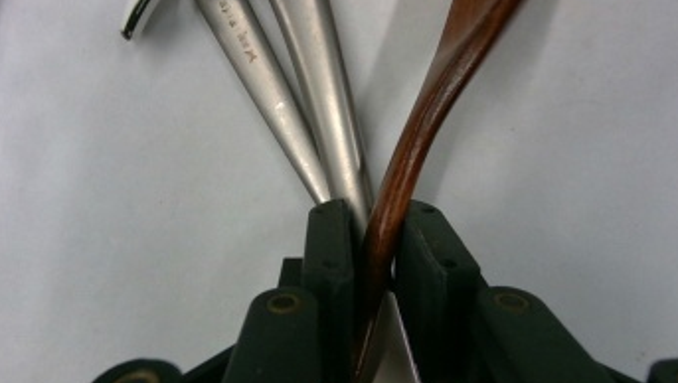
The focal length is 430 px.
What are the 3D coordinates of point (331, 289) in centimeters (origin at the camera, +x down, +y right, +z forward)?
(1.6, -0.1, 7.1)

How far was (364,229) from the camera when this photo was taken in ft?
0.323

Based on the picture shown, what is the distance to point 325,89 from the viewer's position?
115mm

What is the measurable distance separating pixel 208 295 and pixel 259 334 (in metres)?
0.071

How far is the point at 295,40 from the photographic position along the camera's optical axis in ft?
0.383

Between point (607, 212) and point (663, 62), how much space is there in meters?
0.041

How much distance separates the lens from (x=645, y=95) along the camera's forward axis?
0.114 meters

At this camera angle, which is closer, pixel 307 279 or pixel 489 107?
pixel 307 279

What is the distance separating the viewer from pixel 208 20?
0.400 ft

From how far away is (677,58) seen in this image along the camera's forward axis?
11.3 centimetres

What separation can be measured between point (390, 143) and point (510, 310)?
0.063 metres

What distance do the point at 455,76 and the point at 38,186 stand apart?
0.125 metres

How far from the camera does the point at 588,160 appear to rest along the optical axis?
11.6 cm

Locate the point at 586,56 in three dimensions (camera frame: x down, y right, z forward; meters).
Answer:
(-0.036, 0.065, 0.115)

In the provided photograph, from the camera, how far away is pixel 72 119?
0.421 ft

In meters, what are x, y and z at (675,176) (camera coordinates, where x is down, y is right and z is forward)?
(-0.004, 0.089, 0.114)

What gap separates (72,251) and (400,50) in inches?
4.51

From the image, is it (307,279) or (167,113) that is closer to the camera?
(307,279)

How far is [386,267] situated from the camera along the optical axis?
92 mm

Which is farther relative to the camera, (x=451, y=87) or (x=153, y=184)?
(x=153, y=184)
